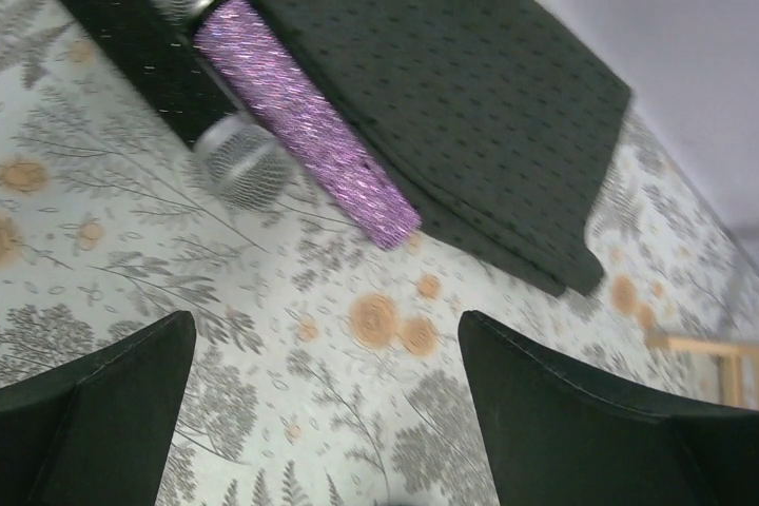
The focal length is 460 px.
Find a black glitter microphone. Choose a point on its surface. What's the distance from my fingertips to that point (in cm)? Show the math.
Where the fingertips would meet: at (329, 315), depth: about 14.9 cm
Black glitter microphone: at (246, 162), depth: about 24.9 cm
Ahead = object depth - fingertip depth = 24.9 - 14.9 = 10.0 cm
Right of the fingertips: about -4.7 cm
Down from the fingertips: about -7.1 cm
Straight-line distance = sqrt(ahead^2 + right^2 + down^2) = sqrt(10.0^2 + (-4.7)^2 + (-7.1)^2) = 13.1 cm
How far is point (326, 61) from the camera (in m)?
0.301
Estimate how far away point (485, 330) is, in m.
0.125
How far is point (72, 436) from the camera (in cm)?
7.8
